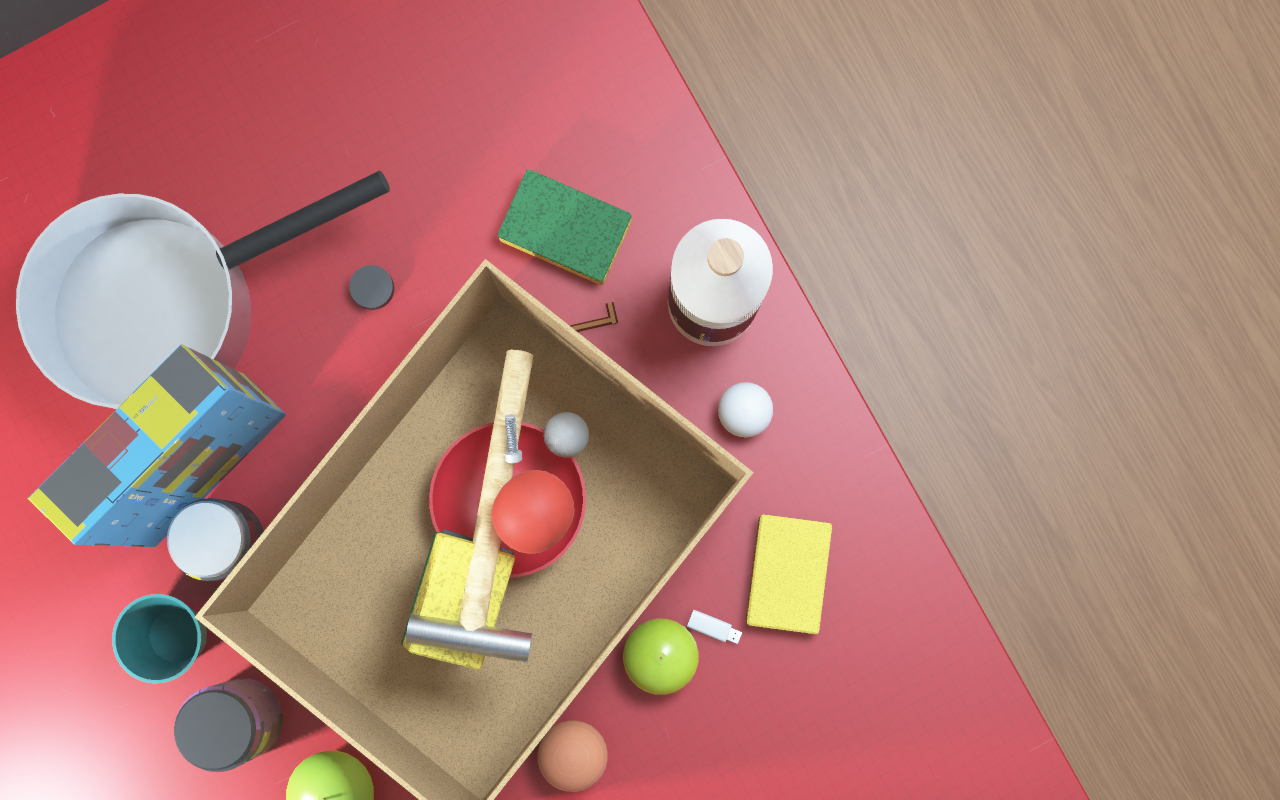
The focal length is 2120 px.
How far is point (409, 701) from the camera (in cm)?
204.6
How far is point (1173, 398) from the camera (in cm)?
282.5
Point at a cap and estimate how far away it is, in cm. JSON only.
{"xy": [371, 287], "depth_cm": 206.3}
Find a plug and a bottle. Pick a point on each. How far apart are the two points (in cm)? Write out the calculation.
Plug: at (713, 627), depth ≈ 204.6 cm
Bottle: at (718, 281), depth ≈ 179.8 cm
Difference in the image plane ≈ 32.0 cm
Depth difference = 204.6 - 179.8 = 24.8 cm
Total distance = sqrt(difference in the image plane^2 + depth difference^2) = sqrt(32.0^2 + 24.8^2) = 40.5 cm
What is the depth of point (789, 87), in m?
2.855
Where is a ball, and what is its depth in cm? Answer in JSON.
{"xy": [572, 756], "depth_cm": 198.0}
